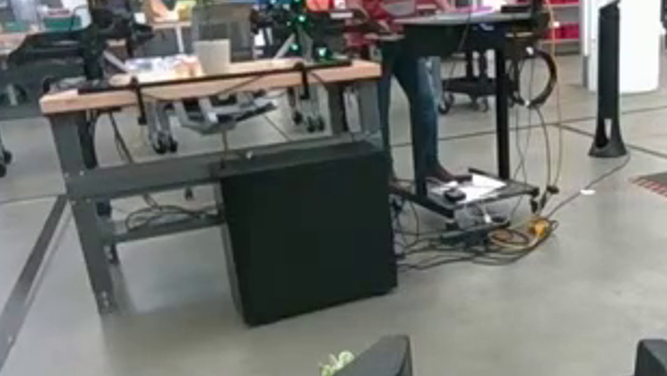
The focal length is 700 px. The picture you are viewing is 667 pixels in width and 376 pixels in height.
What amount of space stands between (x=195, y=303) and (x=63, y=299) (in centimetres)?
65.0

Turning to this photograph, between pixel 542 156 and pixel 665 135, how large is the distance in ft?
3.460

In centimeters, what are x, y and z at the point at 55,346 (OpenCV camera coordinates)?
(-101.4, 59.7, 277.6)

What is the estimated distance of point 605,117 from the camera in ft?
13.647

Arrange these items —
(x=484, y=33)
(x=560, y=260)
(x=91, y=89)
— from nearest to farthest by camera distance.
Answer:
1. (x=91, y=89)
2. (x=560, y=260)
3. (x=484, y=33)

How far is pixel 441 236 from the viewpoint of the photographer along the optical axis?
10.360 feet

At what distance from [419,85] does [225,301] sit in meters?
1.223

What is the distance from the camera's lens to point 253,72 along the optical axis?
7.206 ft

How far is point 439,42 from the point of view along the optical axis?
9.528 feet

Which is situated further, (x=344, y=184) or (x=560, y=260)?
(x=560, y=260)

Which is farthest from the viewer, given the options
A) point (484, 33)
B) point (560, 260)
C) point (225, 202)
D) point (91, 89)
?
point (484, 33)

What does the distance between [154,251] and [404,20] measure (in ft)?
5.766

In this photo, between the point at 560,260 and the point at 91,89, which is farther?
the point at 560,260

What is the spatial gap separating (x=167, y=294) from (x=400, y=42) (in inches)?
56.61

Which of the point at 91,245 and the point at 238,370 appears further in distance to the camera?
the point at 91,245

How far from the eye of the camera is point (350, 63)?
233.3 centimetres

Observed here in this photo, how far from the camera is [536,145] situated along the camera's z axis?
418.7 cm

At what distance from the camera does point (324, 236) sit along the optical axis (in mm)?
2568

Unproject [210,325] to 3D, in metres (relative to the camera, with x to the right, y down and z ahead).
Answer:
(-0.451, 0.523, 2.735)

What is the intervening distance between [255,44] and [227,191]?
50.3cm

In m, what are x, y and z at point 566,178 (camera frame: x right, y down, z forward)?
(1.339, -0.061, 3.874)

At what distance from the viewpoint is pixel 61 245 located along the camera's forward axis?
388.8cm

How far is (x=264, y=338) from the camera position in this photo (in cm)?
254.9
